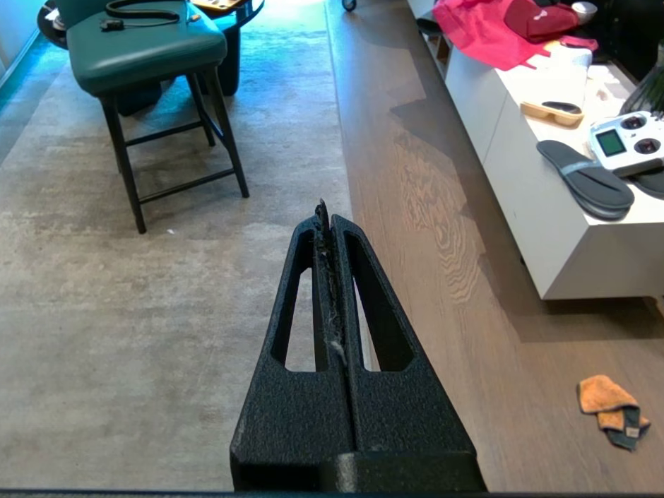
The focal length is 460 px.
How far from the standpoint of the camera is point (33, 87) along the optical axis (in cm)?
221.0

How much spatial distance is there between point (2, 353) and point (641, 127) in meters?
1.825

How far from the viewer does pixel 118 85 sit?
116.8cm

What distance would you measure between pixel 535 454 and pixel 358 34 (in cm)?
227.8

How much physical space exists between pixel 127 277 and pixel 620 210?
1.367m

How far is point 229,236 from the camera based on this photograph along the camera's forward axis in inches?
61.71

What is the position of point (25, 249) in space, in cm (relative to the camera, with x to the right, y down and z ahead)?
(-107.1, 0.2, 149.9)

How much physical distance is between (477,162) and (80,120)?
176.2 cm

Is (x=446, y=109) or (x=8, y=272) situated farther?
(x=446, y=109)

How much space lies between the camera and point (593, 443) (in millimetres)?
1161

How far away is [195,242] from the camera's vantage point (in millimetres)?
1548

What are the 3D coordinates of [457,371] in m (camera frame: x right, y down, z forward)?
(0.335, 0.333, 1.271)

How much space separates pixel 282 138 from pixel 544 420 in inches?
54.70

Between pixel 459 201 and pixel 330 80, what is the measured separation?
97.6 centimetres

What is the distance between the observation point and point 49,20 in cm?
166.6

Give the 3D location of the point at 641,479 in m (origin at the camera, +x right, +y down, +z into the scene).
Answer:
(0.708, 0.531, 1.113)

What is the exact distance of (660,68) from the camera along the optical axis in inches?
48.89

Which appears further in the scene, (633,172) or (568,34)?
(568,34)

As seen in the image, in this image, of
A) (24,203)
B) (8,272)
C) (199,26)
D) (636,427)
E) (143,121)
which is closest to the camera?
(636,427)

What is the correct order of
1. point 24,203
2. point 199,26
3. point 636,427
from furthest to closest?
point 24,203
point 199,26
point 636,427

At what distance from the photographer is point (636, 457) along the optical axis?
1.144 meters

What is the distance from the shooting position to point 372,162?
1.857 m

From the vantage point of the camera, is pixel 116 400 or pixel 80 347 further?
pixel 80 347
